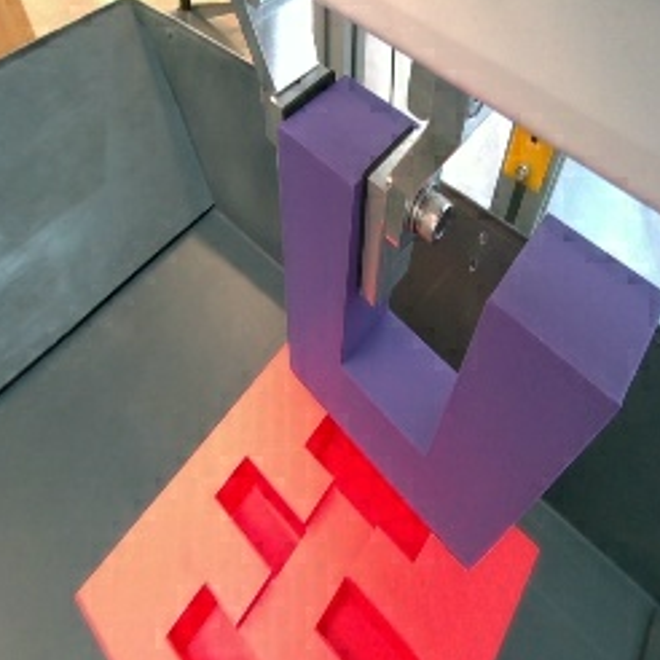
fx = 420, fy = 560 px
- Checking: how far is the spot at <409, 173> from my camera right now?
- 11.0 cm
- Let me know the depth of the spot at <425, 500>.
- 16.6 cm
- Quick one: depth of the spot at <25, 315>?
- 42.6 cm
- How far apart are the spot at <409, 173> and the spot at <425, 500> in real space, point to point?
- 10.0 cm
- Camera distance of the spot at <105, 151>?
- 47.6 cm
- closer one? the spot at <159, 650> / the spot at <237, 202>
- the spot at <159, 650>
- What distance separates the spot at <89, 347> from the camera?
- 44.1 cm
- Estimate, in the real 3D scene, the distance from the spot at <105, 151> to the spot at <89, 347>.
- 17.3 cm
